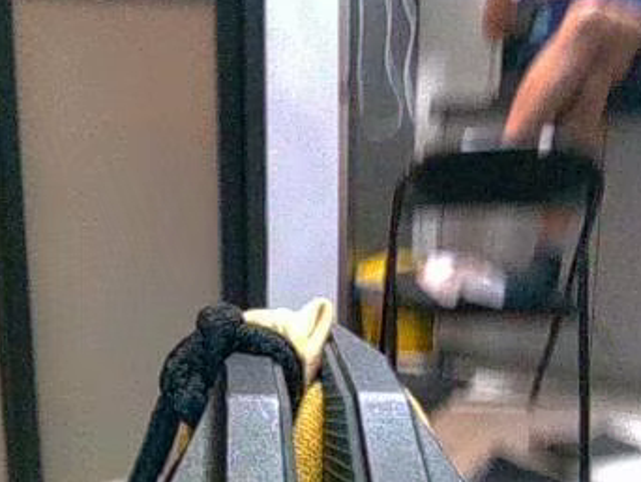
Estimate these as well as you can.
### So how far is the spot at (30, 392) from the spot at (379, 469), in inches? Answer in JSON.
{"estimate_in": 37.3}

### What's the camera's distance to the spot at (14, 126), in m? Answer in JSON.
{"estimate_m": 0.890}

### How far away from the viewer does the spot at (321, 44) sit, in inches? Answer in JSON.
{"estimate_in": 48.8}

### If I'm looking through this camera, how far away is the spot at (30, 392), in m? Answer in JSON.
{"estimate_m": 0.931}

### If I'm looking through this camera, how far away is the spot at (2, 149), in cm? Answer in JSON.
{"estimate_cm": 88.4}

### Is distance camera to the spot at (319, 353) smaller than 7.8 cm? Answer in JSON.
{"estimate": false}

